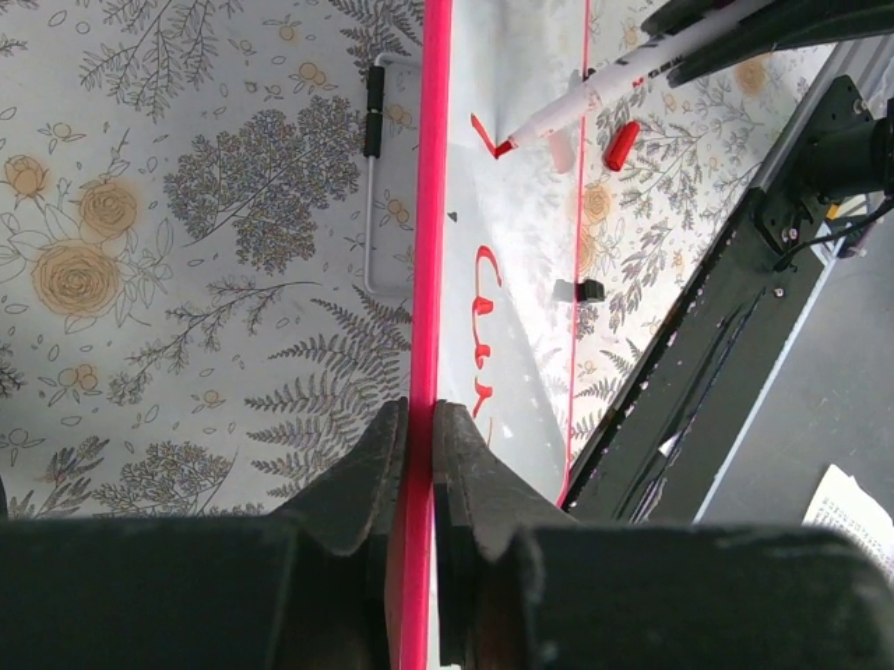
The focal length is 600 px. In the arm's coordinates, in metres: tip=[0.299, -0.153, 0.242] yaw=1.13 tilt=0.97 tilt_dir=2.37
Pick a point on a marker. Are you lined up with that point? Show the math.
Marker: pixel (658, 56)
Where the gripper would land, going straight down: (266, 380)
Offset right in the image ~ 0.066 m
Offset up in the image ~ 0.101 m
Image right, in the arm's axes = (cos(yaw), sin(yaw)) = (cos(1.13), sin(1.13)) = (0.427, 0.904)
Image up, in the arm's axes = (-sin(yaw), cos(yaw)) = (-0.904, 0.427)
Move = offset right * image right + offset up * image up = 0.066 * (0.427, 0.904) + 0.101 * (-0.904, 0.427) = (-0.063, 0.103) m
Goal = tip + move = (0.299, -0.153) + (-0.063, 0.103) = (0.236, -0.050) m
Distance to move = sqrt((-0.063)**2 + 0.103**2) = 0.121 m
Lined up (within 0.02 m)? 0.121 >= 0.02, so no
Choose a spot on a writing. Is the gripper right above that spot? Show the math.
Writing: pixel (485, 258)
Where the gripper would land, going straight down: (266, 380)
Offset right in the image ~ 0.033 m
Offset up in the image ~ 0.047 m
Image right, in the arm's axes = (cos(yaw), sin(yaw)) = (cos(1.13), sin(1.13)) = (0.427, 0.904)
Image up, in the arm's axes = (-sin(yaw), cos(yaw)) = (-0.904, 0.427)
Move = offset right * image right + offset up * image up = 0.033 * (0.427, 0.904) + 0.047 * (-0.904, 0.427) = (-0.028, 0.050) m
Goal = tip + move = (0.299, -0.153) + (-0.028, 0.050) = (0.271, -0.103) m
Distance to move = sqrt((-0.028)**2 + 0.050**2) = 0.057 m
Lined up (within 0.02 m)? 0.057 >= 0.02, so no
